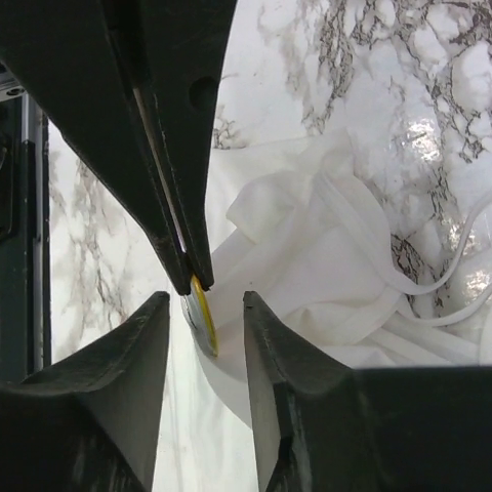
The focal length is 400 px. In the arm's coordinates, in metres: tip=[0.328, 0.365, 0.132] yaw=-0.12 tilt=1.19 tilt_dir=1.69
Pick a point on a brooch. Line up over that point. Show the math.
Brooch: at (202, 320)
Spot straight below the gripper: (205, 301)
Offset right in the picture: about -0.002 m
Offset up in the picture: about -0.006 m
Picture right, in the arm's axes = (cos(yaw), sin(yaw)) = (cos(-0.12), sin(-0.12)) = (0.993, -0.120)
Picture up, in the arm's axes = (-sin(yaw), cos(yaw)) = (0.120, 0.993)
Move = offset right * picture right + offset up * picture up = -0.002 * (0.993, -0.120) + (-0.006) * (0.120, 0.993) = (-0.003, -0.006) m
Goal = tip + move = (0.328, 0.365) + (-0.003, -0.006) = (0.325, 0.359) m
Distance to move = sqrt((-0.003)^2 + (-0.006)^2) = 0.007 m
Lined up before the move (within 0.02 m)? 0.007 < 0.02, so yes
